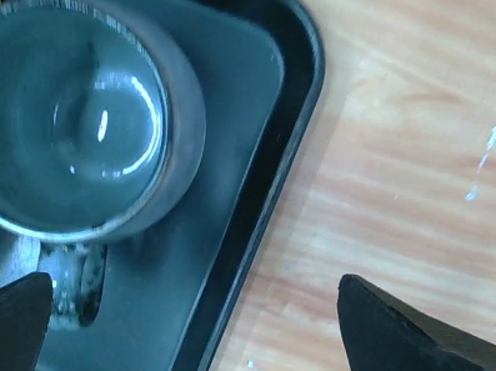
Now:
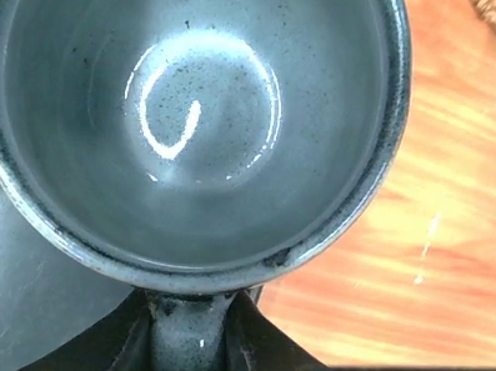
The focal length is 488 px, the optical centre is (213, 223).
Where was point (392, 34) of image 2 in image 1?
moved
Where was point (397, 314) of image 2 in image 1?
[443, 232]
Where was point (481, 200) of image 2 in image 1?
out of view
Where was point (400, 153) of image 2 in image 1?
[460, 48]
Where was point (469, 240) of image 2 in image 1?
out of view
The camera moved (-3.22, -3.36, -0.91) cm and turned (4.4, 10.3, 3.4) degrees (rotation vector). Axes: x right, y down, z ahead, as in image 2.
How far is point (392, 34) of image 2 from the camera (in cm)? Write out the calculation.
Match in image 1: it moved, so can't triangulate
Depth ≈ 9.7 cm
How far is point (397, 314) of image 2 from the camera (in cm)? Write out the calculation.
Match in image 1: (443, 232)
Lens distortion: small
Corrected for the turn = (443, 232) rotated by (-4.4, -10.3, -3.4) degrees = (345, 258)
Shift in y = 258 - 314 = -56 px
Pixels from centre = 258 - 223 = 35 px
Depth = (focal length × move down - pixels from centre × move ahead) / shift = (488 × (-3.36) - 35 × (-0.91)) / (-56) = (-1639.68 - (-31.85)) / (-56) = -1607.83 / (-56) = 28.7 cm
